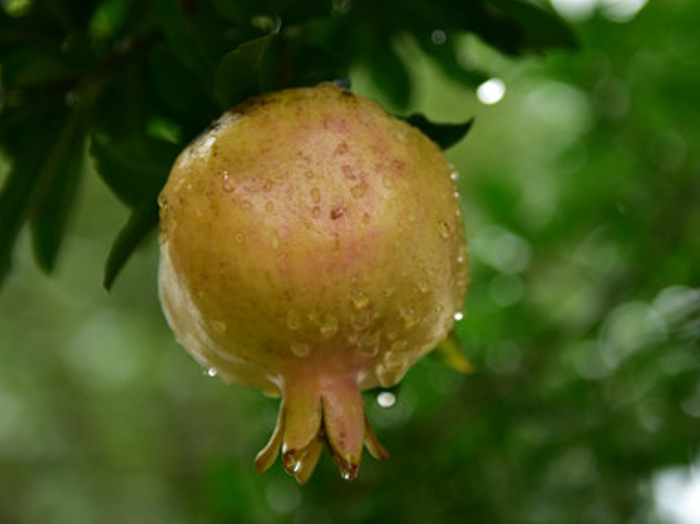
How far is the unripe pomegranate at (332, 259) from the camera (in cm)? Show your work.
Opposite edges: (309, 85), (307, 480)
True span ~ 9.2 cm
Apparent span = sqrt((309 - 307)**2 + (480 - 85)**2) = 395 px
Focal length ~ 2370 px
Depth = focal length * true span / apparent span = 2370 * 9.2 / 395 = 55.2 cm
